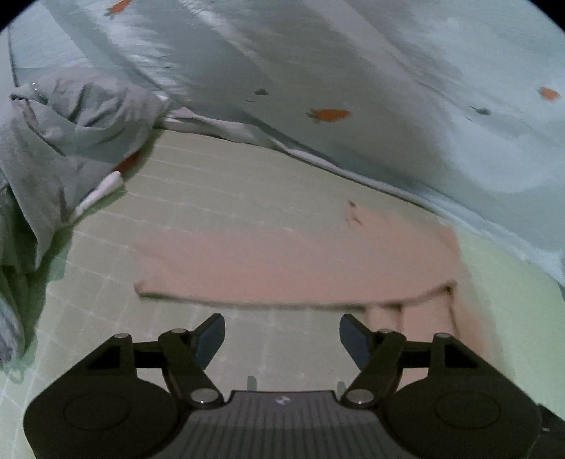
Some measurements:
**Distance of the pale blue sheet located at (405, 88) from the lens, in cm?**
Measured from the camera, the pale blue sheet located at (405, 88) is 31.1cm away.

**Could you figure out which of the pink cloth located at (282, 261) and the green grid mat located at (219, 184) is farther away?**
Comparing the pink cloth located at (282, 261) with the green grid mat located at (219, 184), the object at greater depth is the green grid mat.

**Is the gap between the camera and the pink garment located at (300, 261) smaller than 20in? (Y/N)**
Y

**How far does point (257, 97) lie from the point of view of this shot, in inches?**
From the viewpoint of this photo, point (257, 97) is 15.1in away.

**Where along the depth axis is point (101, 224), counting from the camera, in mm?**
Seen from the camera, point (101, 224) lies at a depth of 289mm.

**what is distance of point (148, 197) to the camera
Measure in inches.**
The camera sees point (148, 197) at a depth of 13.2in.

